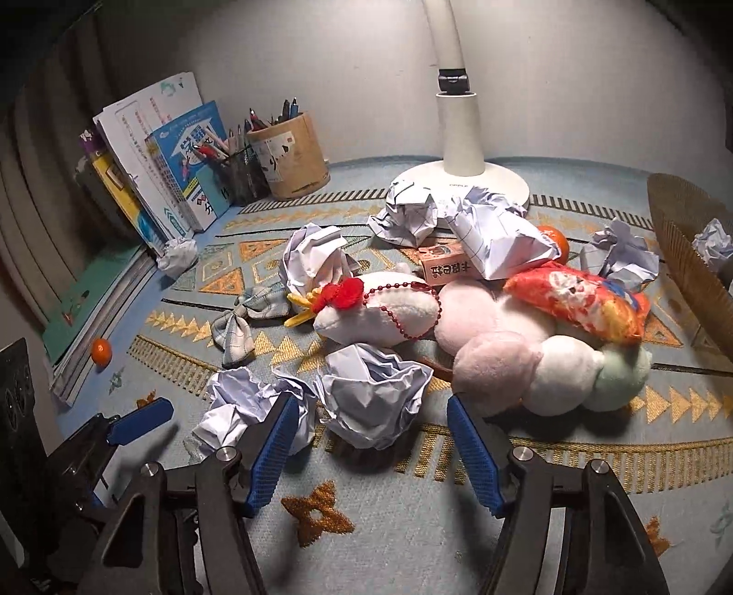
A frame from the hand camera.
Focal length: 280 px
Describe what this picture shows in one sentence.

Black robot grippers with blue-tipped fingers reach over a cluttered, patterned tablecloth holding crumpled paper, plush toys, a shiny red packet and small orange fruit-like items, with books, pen holders and a white lamp base behind.

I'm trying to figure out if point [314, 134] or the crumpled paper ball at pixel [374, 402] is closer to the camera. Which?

Of point [314, 134] and the crumpled paper ball at pixel [374, 402], the shallower in depth is the crumpled paper ball at pixel [374, 402].

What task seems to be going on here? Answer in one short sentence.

The robot seems to be tidying a messy desk, perhaps by clearing away crumpled paper.

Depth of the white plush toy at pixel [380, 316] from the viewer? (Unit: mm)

Looking through the camera, the white plush toy at pixel [380, 316] is about 125 mm away.

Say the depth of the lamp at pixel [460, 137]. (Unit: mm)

From the lens, the lamp at pixel [460, 137] is about 249 mm away.

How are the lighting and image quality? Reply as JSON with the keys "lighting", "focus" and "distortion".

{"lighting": "bright in the middle of the desk, darker toward the corners", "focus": "mostly clear, slightly soft", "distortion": "wide-angle curving"}

